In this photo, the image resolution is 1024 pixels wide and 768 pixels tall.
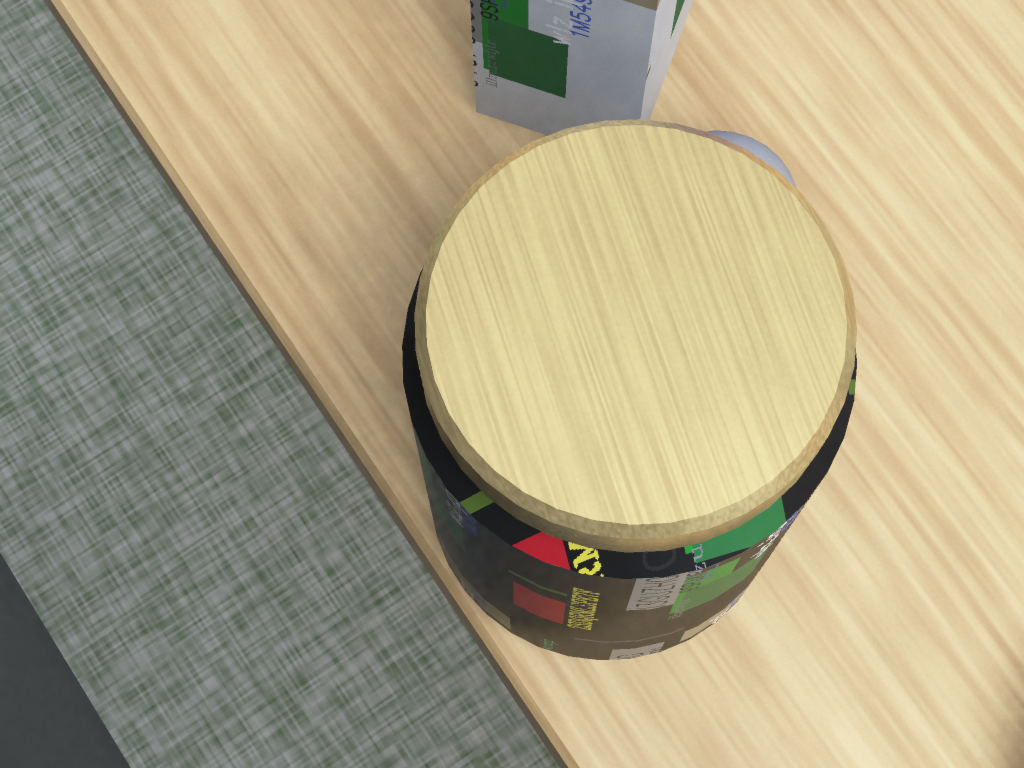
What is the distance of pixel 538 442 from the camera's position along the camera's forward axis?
11.59 inches

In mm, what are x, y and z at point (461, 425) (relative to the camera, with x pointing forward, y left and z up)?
(295, 8, -7)

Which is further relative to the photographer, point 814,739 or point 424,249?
point 424,249

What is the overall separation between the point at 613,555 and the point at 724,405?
0.107 feet

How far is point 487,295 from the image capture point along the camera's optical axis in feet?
0.99

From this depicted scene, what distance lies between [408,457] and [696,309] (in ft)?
0.46

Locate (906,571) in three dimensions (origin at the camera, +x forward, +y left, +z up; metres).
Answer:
(0.417, -0.091, -0.043)

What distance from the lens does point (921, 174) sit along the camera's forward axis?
0.45 m

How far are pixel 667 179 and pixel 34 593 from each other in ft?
3.21

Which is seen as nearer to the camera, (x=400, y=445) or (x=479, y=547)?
(x=479, y=547)

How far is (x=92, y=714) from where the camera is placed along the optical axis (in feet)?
3.80

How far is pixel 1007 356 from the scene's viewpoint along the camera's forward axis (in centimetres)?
43.2

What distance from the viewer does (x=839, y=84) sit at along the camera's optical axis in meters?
0.45

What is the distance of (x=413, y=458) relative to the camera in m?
0.42

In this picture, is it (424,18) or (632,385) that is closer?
(632,385)

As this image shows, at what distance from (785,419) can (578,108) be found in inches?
6.00

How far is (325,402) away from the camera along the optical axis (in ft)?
1.41
